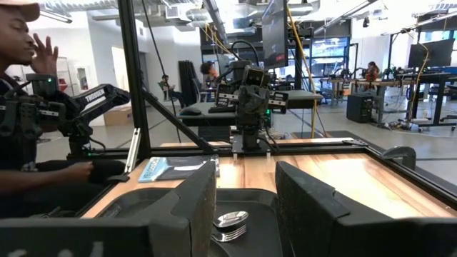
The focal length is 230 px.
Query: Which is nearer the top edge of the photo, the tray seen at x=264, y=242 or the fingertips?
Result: the fingertips
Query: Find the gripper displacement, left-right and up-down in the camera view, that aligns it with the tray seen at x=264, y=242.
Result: 0.050 meters right; 0.244 meters down
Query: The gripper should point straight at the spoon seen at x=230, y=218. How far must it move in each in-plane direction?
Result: 0.004 meters left; 0.238 meters down
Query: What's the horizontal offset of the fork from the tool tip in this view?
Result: 0.007 meters left
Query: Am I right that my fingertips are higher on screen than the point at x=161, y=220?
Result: yes
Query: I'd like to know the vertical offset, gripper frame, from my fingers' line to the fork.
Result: 0.247 meters down
